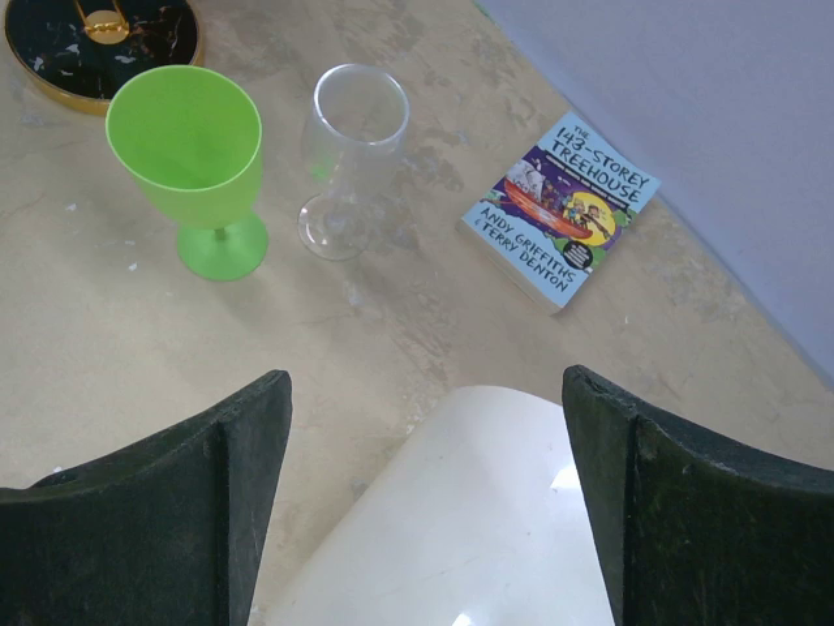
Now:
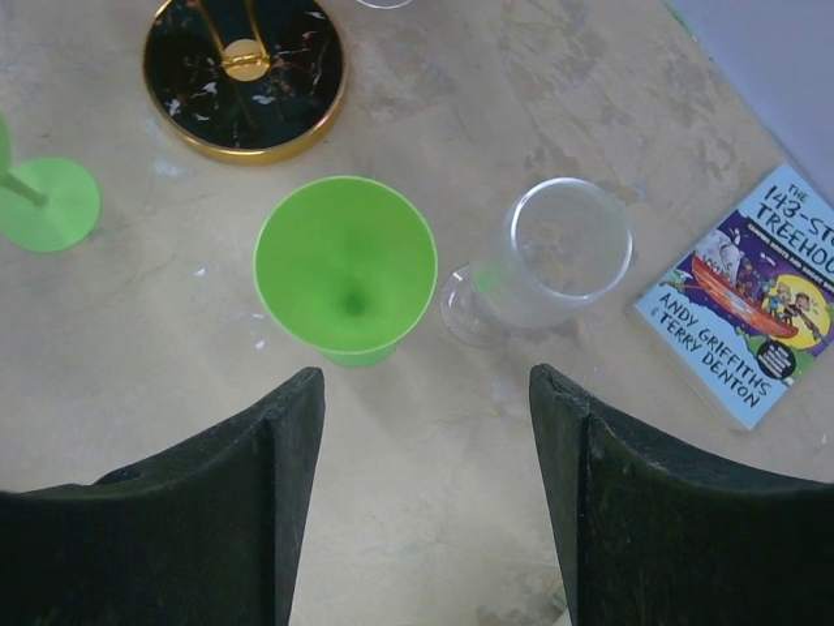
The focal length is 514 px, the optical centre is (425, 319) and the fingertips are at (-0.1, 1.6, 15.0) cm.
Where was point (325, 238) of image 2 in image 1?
[176, 137]
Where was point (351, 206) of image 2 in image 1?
[192, 100]
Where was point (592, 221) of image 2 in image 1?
[381, 97]
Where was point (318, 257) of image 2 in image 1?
[173, 159]
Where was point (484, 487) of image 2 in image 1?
[348, 375]
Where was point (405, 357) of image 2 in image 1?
[269, 272]
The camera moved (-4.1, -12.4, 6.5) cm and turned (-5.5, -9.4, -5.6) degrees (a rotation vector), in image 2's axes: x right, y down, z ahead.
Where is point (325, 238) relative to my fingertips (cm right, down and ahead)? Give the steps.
In image 1: (176, 137)
Lens distortion: small
Without the rotation = (176, 137) rotated by (5.5, 9.4, 5.6) degrees = (286, 73)
Parallax in y = 73 − 238 = -165 px
Pixels from centre = 73 − 319 = -246 px
Depth = (focal length × move down − pixels from centre × move ahead) ÷ parallax = (514 × (-12.4) − (-246) × 6.5) ÷ (-165) = (-6373.6 − (-1599)) ÷ (-165) = -4774.6 ÷ (-165) = 28.9 cm
Right of the camera = (x − centre x) × depth ÷ focal length = (325 − 425) × 28.9 ÷ 514 = -5.6 cm
Down from the camera = (y − centre y) × depth ÷ focal length = (238 − 319) × 28.9 ÷ 514 = -4.6 cm
Offset = (right, down, depth) − fingertips = (-5.6, -4.6, 28.9) − (-0.1, 1.6, 15.0) = (-5.5, -6.2, 13.9) cm
Between the fingers? no
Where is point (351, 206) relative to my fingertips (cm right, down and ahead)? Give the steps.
In image 1: (192, 100)
Lens distortion: small
Without the rotation = (192, 100) rotated by (5.5, 9.4, 5.6) degrees = (303, 36)
Parallax in y = 36 − 206 = -170 px
Pixels from centre = 36 − 319 = -283 px
Depth = (focal length × move down − pixels from centre × move ahead) ÷ parallax = (514 × (-12.4) − (-283) × 6.5) ÷ (-170) = (-6373.6 − (-1839.5)) ÷ (-170) = -4534.1 ÷ (-170) = 26.7 cm
Right of the camera = (x − centre x) × depth ÷ focal length = (351 − 425) × 26.7 ÷ 514 = -3.8 cm
Down from the camera = (y − centre y) × depth ÷ focal length = (206 − 319) × 26.7 ÷ 514 = -5.9 cm
Offset = (right, down, depth) − fingertips = (-3.8, -5.9, 26.7) − (-0.1, 1.6, 15.0) = (-3.7, -7.5, 11.7) cm
Between the fingers? no
